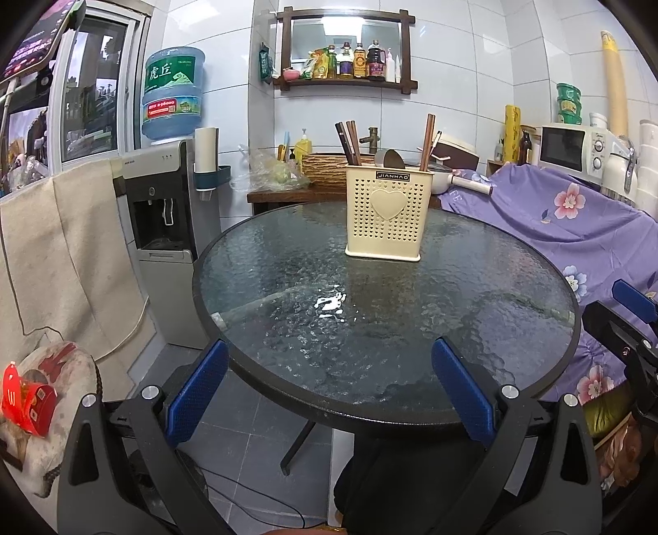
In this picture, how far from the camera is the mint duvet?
not in view

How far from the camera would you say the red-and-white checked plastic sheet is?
red-and-white checked plastic sheet not found

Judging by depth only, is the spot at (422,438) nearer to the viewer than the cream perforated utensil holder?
yes

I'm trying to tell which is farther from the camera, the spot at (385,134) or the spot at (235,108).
the spot at (385,134)

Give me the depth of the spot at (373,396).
approx. 193mm

